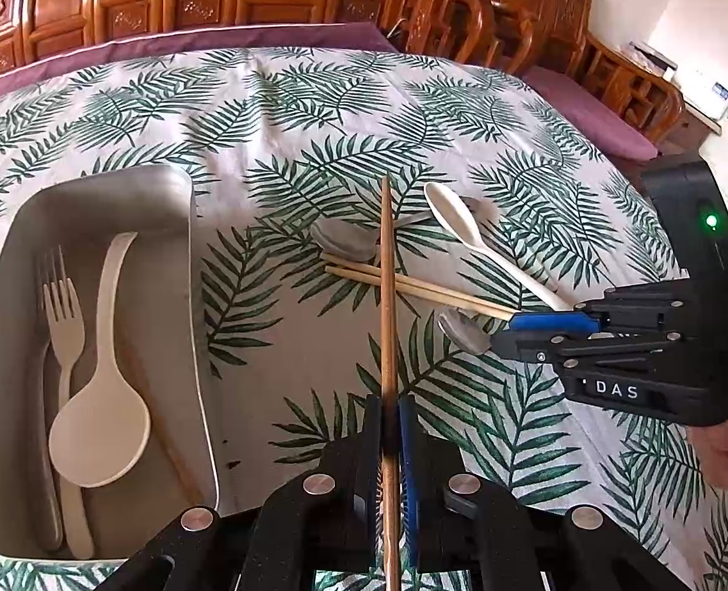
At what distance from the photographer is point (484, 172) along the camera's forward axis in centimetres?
36.8

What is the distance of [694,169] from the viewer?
98 mm

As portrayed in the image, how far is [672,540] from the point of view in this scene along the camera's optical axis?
16.4 cm

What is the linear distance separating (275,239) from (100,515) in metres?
0.198

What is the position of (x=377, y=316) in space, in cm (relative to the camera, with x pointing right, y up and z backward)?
(0.8, -1.3, -23.7)

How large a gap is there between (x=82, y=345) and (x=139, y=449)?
0.270 feet

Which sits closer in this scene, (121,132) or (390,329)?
(390,329)

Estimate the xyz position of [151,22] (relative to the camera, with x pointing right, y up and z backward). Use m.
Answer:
(-0.632, 0.796, -0.815)

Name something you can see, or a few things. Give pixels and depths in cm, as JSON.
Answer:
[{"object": "cream rice paddle", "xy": [98, 423], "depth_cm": 14.2}, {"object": "cream fork", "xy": [61, 310], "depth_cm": 17.7}, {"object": "dark brown chopstick", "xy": [389, 270], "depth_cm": 15.7}, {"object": "grey tray", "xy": [89, 201], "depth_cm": 20.2}]

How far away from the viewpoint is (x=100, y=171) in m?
0.276

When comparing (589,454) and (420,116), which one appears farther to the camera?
(420,116)

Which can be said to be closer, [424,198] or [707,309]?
[707,309]

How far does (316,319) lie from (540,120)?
1.631 feet

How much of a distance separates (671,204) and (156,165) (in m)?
0.262

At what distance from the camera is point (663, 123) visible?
3.052 feet

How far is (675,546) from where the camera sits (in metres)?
0.161

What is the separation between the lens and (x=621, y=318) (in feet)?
0.637

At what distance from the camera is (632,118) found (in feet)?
3.404
